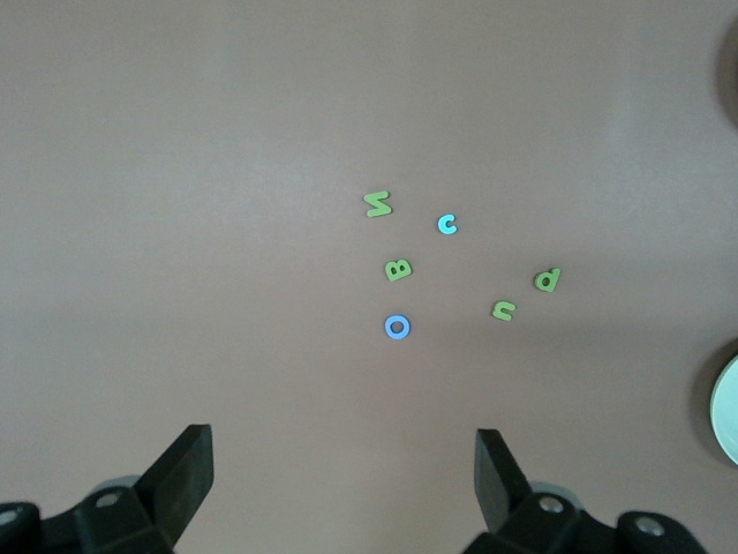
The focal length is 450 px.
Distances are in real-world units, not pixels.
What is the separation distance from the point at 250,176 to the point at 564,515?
0.572m

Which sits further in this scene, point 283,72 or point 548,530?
point 283,72

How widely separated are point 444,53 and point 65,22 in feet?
1.649

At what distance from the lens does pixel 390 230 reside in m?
0.593

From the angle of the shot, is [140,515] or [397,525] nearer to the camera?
[140,515]

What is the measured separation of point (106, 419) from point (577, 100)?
2.597 ft

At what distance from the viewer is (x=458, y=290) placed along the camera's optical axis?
59.6 cm

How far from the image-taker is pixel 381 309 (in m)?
0.608

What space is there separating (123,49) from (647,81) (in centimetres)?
67.1

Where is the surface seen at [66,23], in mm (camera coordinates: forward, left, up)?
(590, 407, 343)

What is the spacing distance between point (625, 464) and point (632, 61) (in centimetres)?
52.6

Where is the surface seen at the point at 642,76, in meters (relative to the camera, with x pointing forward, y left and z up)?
(0.542, -0.331, 0.251)

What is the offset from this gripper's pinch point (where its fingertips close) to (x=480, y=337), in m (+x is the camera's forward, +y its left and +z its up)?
(0.438, -0.155, -0.013)

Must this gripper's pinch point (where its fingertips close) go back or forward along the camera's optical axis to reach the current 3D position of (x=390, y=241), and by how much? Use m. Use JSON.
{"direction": "forward", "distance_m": 0.431}

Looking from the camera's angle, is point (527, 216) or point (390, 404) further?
point (390, 404)

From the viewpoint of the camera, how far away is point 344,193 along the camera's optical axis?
0.591 metres

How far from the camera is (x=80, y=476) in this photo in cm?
68.2

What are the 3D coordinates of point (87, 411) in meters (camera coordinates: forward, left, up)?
(0.666, 0.430, -0.195)

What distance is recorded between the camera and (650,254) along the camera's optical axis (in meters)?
0.570

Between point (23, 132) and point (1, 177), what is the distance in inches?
2.86

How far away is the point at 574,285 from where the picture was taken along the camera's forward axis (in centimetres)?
58.3

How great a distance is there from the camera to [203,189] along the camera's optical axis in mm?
605

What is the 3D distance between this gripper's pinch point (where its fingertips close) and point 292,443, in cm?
52.3

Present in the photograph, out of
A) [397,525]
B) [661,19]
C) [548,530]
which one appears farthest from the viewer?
[397,525]

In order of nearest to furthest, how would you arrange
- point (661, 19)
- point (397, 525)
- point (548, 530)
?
1. point (548, 530)
2. point (661, 19)
3. point (397, 525)

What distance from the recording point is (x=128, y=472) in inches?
26.56

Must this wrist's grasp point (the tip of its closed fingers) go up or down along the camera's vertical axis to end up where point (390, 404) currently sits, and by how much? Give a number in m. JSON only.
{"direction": "down", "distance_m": 0.109}
